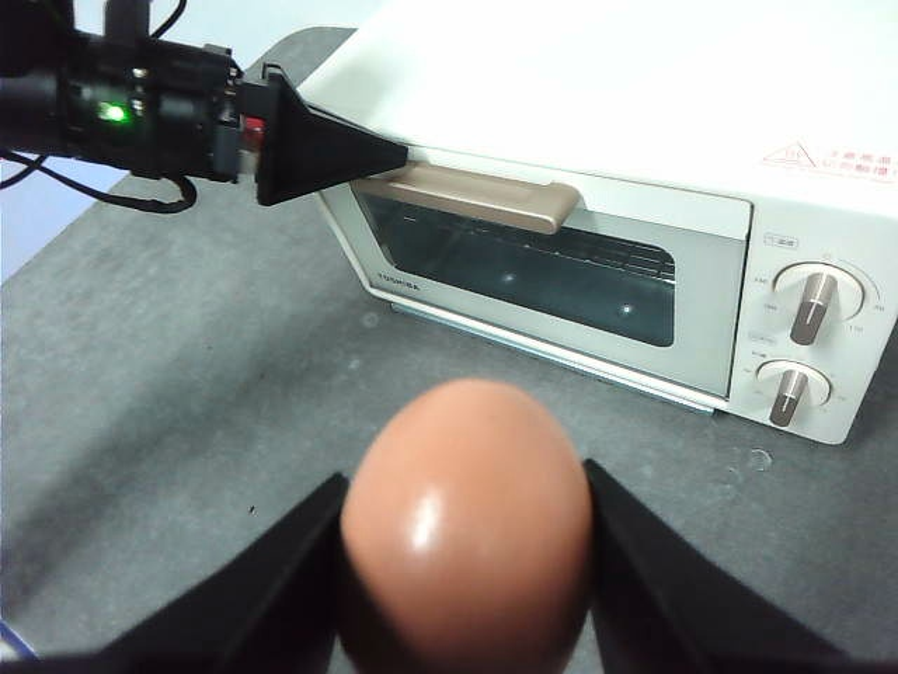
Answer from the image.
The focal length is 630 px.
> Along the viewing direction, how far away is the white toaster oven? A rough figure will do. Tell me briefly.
From the lens, the white toaster oven is about 0.28 meters away.
